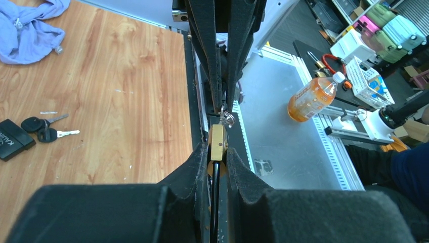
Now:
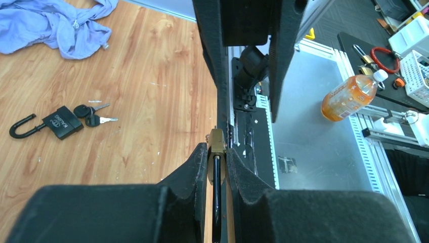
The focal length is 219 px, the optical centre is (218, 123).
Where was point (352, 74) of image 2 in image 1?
[310, 78]
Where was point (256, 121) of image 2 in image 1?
[229, 126]
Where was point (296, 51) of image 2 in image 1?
[259, 56]
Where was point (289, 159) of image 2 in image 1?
[265, 161]
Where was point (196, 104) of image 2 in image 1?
[167, 111]
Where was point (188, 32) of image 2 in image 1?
[152, 37]
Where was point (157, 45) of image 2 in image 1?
[120, 50]
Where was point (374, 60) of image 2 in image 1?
[326, 65]
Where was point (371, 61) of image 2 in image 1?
[323, 66]
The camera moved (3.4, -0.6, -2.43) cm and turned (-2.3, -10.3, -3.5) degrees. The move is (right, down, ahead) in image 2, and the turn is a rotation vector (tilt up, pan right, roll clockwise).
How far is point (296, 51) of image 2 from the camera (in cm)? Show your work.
Match in image 1: (259, 56)
Lens distortion: small
Without the rotation = (259, 56) rotated by (2.3, 10.3, 3.5) degrees = (307, 46)
Disparity in x = 307 - 296 = 11 px
Pixels from centre = 307 - 218 = 89 px
Depth = (focal length × move right - pixels from centre × move ahead) / disparity = (219 × 3.4 - 89 × (-2.43)) / 11 = (744.6 - (-216.27)) / 11 = 960.87 / 11 = 87.4 cm
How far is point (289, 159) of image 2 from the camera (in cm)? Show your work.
Match in image 1: (265, 161)
Lens distortion: small
Without the rotation = (265, 161) rotated by (2.3, 10.3, 3.5) degrees = (305, 158)
Disparity in x = 305 - 289 = 16 px
Pixels from centre = 305 - 218 = 87 px
Depth = (focal length × move right - pixels from centre × move ahead) / disparity = (219 × 3.4 - 87 × (-2.43)) / 16 = (744.6 - (-211.41)) / 16 = 956.01 / 16 = 59.8 cm
